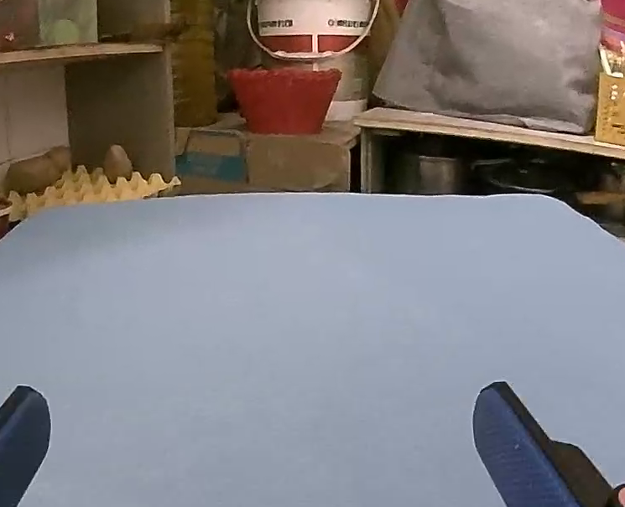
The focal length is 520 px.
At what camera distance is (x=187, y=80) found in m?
1.058

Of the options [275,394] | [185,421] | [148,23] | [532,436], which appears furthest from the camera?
[148,23]

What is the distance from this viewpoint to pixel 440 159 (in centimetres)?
104.3

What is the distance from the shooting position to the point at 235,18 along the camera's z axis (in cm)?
120.3

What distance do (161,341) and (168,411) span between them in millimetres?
77

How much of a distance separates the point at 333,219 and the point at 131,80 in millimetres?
592

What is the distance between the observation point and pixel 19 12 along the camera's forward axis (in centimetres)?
64.4

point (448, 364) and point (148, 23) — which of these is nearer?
point (448, 364)

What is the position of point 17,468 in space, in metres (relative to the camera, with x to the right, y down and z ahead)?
(-0.058, 0.044, 0.085)

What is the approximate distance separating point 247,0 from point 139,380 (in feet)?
3.731

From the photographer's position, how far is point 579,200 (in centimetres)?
97.2

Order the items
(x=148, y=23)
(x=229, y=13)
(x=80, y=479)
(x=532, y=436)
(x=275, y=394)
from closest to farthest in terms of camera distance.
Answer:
1. (x=532, y=436)
2. (x=80, y=479)
3. (x=275, y=394)
4. (x=148, y=23)
5. (x=229, y=13)

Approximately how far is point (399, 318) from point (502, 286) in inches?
4.57

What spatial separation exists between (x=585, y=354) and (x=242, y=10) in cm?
116.3

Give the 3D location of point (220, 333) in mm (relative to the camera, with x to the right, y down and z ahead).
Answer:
(-64, 56, 358)

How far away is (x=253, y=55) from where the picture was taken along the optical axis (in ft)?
3.938

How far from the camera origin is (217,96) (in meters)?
1.217

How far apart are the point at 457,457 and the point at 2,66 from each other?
0.709 m

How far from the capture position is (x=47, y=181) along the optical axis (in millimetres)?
862

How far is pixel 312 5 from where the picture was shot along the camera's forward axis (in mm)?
1059

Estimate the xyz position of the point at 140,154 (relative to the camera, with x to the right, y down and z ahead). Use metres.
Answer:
(-0.338, -0.197, 0.973)

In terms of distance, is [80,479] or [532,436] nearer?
[532,436]

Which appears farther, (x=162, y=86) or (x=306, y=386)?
(x=162, y=86)
